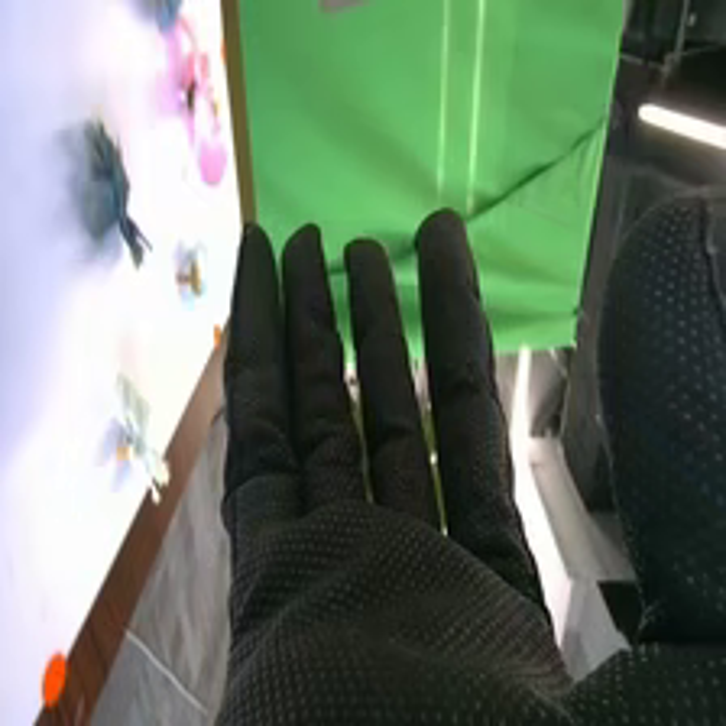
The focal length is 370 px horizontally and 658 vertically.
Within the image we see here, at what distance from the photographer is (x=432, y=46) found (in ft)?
3.735

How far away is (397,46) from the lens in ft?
3.756

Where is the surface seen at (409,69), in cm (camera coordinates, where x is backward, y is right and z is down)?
(-115.9, 13.8, -52.0)

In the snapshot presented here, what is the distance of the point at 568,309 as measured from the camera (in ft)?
4.155

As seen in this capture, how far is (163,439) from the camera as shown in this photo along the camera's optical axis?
0.257m

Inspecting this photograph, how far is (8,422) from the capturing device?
150 mm

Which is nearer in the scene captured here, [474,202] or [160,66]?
[160,66]

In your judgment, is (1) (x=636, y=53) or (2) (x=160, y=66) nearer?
(2) (x=160, y=66)

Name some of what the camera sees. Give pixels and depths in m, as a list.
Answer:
- pink flower [196,89]: 0.286 m

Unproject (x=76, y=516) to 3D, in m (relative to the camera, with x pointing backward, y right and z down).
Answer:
(-0.182, -0.146, 0.044)

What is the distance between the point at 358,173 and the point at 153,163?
1049 millimetres

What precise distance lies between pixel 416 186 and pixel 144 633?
4.147 ft

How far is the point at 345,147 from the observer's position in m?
1.233

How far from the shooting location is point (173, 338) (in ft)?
0.889

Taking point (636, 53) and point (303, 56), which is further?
point (636, 53)

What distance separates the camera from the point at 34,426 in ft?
0.527

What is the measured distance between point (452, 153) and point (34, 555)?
1211mm

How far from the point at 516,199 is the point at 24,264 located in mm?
1252
